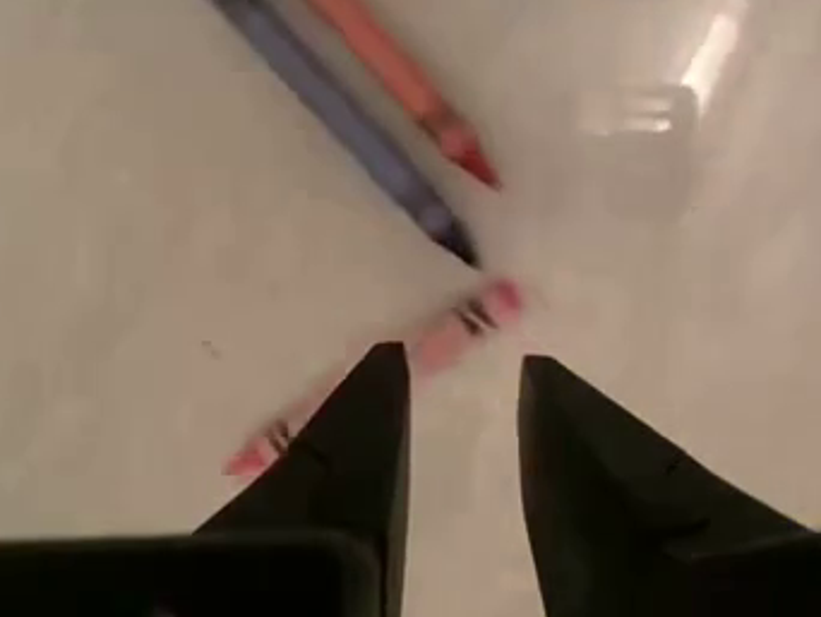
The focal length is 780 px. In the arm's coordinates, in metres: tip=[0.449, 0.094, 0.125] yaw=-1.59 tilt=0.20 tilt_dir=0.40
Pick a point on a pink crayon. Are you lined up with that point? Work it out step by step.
Pink crayon: at (445, 337)
Going straight down, the gripper lands at: (457, 256)
Offset right in the picture: about -0.003 m
Offset up in the picture: about -0.024 m
Picture right, in the arm's axes = (cos(yaw), sin(yaw)) = (cos(-1.59), sin(-1.59)) = (-0.019, -1.000)
Picture up, in the arm's axes = (-sin(yaw), cos(yaw)) = (1.000, -0.019)
Move = offset right * picture right + offset up * picture up = -0.003 * (-0.019, -1.000) + (-0.024) * (1.000, -0.019) = (-0.024, 0.003) m
Target = tip + move = (0.449, 0.094) + (-0.024, 0.003) = (0.425, 0.097) m
Distance to move = sqrt((-0.024)^2 + 0.003^2) = 0.024 m
Lined up (within 0.02 m)? 0.024 >= 0.02, so no
